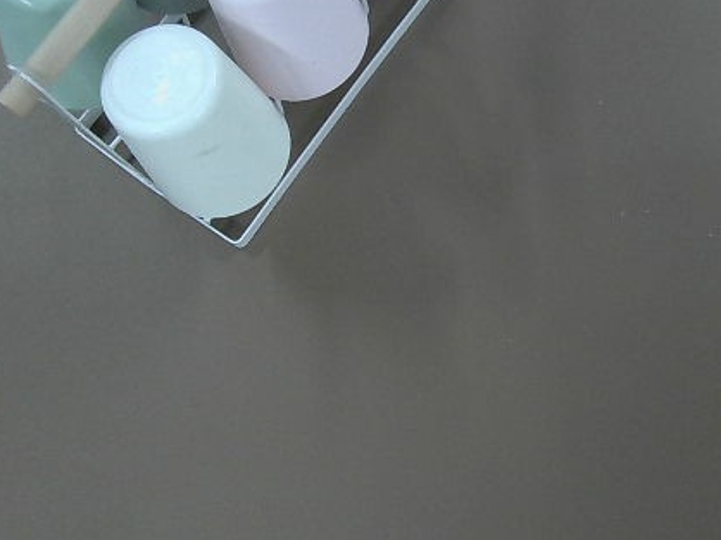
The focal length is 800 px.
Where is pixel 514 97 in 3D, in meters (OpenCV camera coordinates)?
(0.099, -0.111, 0.507)

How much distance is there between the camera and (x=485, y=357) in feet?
1.580

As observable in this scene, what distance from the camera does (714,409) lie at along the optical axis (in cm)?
46.5

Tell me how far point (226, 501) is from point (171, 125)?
0.771 feet

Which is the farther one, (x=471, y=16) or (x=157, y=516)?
(x=471, y=16)

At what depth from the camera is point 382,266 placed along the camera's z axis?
0.496 m

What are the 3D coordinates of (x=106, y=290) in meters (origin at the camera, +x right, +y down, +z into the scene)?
(-0.156, 0.013, 0.508)

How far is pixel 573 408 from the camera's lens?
47.2cm

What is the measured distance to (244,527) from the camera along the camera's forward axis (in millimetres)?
478

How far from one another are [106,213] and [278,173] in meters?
0.150

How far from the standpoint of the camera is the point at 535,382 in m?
0.477

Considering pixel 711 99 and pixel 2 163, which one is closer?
pixel 711 99

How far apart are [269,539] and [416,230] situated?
0.203 meters

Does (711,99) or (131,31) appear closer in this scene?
(131,31)

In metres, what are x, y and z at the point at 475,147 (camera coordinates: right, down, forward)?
(0.073, -0.078, 0.503)

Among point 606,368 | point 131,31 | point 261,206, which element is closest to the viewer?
point 131,31

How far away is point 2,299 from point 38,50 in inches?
8.14

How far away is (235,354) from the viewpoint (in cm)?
49.5

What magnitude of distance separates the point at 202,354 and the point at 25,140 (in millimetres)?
182

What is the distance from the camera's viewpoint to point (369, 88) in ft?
1.691

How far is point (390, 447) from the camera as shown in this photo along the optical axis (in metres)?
0.478

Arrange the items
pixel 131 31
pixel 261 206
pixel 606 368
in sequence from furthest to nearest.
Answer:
1. pixel 261 206
2. pixel 606 368
3. pixel 131 31

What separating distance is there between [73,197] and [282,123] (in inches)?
6.73
